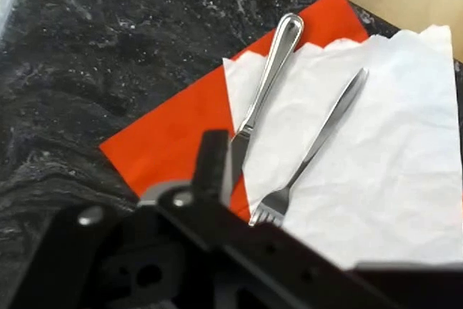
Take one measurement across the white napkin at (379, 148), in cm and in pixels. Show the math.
Actual span: about 18.9 cm
Endpoints: (246, 159), (458, 143)
Apparent span = sqrt((458 - 246)^2 + (159 - 143)^2) = 213 px
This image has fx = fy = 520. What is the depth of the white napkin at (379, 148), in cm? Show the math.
Distance from the camera = focal length * actual span / apparent span = 520 * 18.9 / 213 = 46.1 cm
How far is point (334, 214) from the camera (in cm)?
48.3
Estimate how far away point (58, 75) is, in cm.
45.4
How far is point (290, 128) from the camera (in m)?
0.46
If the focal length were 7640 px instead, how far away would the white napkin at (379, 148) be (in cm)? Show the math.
Distance from the camera = focal length * actual span / apparent span = 7640 * 18.9 / 213 = 677.9 cm
